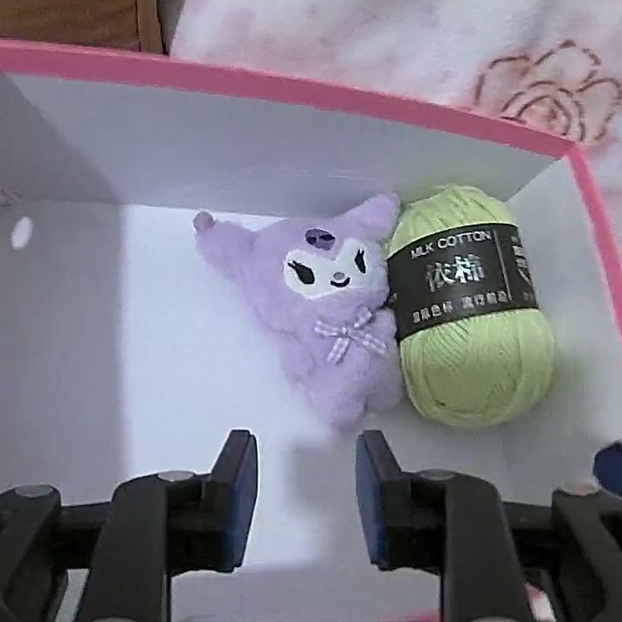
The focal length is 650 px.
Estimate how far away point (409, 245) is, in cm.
31.5
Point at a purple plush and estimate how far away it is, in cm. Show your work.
Pixel: (310, 281)
Edges: (297, 219), (316, 411)
Apparent size = √((316 − 297)² + (411 − 219)²) = 193 px
Physical size ≈ 9.2 cm
Depth = focal length × physical size ÷ apparent size = 650 × 9.2 ÷ 193 = 31.0 cm
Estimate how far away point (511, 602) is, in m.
0.066
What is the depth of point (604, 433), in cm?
28.0
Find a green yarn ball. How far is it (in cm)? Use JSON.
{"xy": [475, 372], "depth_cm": 28.7}
